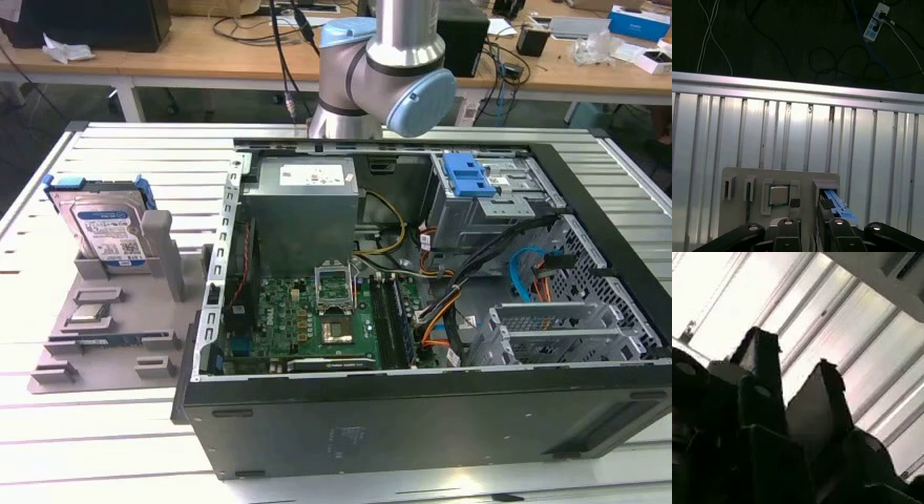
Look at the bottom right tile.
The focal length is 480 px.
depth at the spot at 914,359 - 40.1 cm.
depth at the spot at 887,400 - 41.9 cm.
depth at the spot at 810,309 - 37.8 cm.
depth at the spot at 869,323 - 38.5 cm.
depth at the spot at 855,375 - 40.6 cm.
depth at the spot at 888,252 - 34.6 cm.
